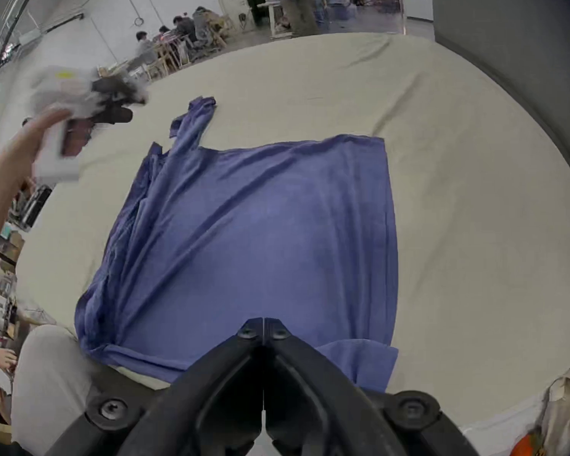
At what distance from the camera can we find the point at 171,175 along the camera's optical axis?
36.3 cm

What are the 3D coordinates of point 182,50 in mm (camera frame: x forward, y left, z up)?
(3172, 2022, 3750)

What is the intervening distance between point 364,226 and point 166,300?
0.265m

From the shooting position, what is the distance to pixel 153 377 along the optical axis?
193 mm

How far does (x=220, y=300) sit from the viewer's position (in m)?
0.235

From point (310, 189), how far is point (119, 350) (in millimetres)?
349

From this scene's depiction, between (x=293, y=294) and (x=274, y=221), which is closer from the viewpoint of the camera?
(x=293, y=294)

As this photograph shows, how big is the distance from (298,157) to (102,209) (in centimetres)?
46.4

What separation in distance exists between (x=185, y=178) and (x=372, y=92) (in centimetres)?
43.9

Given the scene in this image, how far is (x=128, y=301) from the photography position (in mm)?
245

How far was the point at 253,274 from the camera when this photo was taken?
0.801 feet

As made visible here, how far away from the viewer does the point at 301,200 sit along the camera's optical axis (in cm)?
28.4

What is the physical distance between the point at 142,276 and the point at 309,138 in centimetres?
34.6

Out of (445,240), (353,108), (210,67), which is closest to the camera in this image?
(445,240)

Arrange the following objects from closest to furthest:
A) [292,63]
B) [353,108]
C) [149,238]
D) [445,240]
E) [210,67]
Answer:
[445,240] < [149,238] < [353,108] < [292,63] < [210,67]

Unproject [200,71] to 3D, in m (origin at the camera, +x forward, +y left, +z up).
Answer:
(0.846, 0.404, 0.793)

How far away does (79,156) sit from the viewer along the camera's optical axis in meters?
0.731

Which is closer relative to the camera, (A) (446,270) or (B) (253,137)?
(A) (446,270)

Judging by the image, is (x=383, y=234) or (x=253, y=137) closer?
(x=383, y=234)

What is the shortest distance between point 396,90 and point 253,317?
21.28 inches

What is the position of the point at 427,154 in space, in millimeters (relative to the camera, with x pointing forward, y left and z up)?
(286, -228, 113)

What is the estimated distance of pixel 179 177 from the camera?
36.3 centimetres

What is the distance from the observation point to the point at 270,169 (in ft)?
1.062
